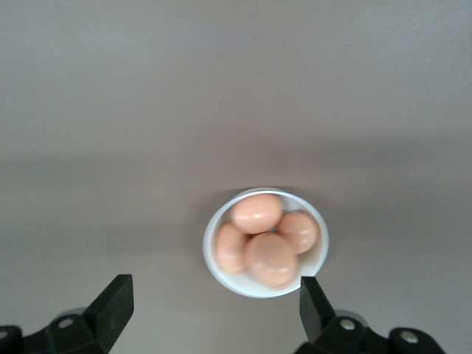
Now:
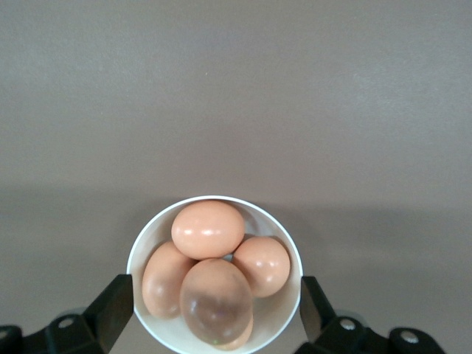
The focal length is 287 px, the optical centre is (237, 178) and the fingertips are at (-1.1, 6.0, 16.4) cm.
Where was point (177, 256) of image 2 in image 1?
[238, 233]
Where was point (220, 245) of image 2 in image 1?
[267, 222]
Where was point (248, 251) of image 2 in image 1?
[287, 225]
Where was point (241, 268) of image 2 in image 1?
[283, 236]
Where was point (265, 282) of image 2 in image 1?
[301, 244]
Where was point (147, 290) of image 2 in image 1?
[221, 257]
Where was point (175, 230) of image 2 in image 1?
[235, 217]
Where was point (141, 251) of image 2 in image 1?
[212, 232]
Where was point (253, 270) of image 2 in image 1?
[292, 237]
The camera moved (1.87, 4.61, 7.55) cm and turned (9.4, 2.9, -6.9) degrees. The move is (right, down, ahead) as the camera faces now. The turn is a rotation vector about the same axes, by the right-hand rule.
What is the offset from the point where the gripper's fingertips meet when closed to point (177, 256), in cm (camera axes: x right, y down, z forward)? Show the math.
In image 1: (238, 233)
Lens distortion: small
Corrected for the turn = (238, 233) rotated by (-9.4, -2.9, 6.9) degrees = (213, 283)
Parallax in x = 213 - 177 = 36 px
Pixels from centre = 213 - 237 = -24 px
Depth = (focal length · move right - pixels from centre · move ahead) / parallax = (287 · 1.87 - (-24) · 7.55) / 36 = (536.69 - (-181.2)) / 36 = 717.89 / 36 = 19.9 cm
Right of the camera = (x - centre x) · depth / focal length = (177 - 237) · 19.9 / 287 = -4.2 cm
Down from the camera = (y - centre y) · depth / focal length = (256 - 178) · 19.9 / 287 = 5.4 cm
From the fingertips = (right, down, depth) - fingertips = (-4.2, 5.4, 19.9) - (-1.1, 6.0, 16.4) = (-3.1, -0.6, 3.5) cm
Between the fingers? no
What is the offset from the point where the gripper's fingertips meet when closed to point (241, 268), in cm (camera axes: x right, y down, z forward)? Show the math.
In image 1: (283, 236)
Lens distortion: small
Corrected for the turn = (283, 236) rotated by (-9.4, -2.9, 6.9) degrees = (260, 291)
Parallax in y = 291 - 268 = 23 px
Pixels from centre = 291 - 178 = 113 px
Depth = (focal length · move down - pixels from centre · move ahead) / parallax = (287 · 4.61 - 113 · 7.55) / 23 = (1323.07 - 853.15) / 23 = 469.92 / 23 = 20.4 cm
Right of the camera = (x - centre x) · depth / focal length = (241 - 237) · 20.4 / 287 = 0.3 cm
Down from the camera = (y - centre y) · depth / focal length = (268 - 178) · 20.4 / 287 = 6.4 cm
From the fingertips = (right, down, depth) - fingertips = (0.3, 6.4, 20.4) - (-1.1, 6.0, 16.4) = (1.4, 0.4, 4.0) cm
Between the fingers? no
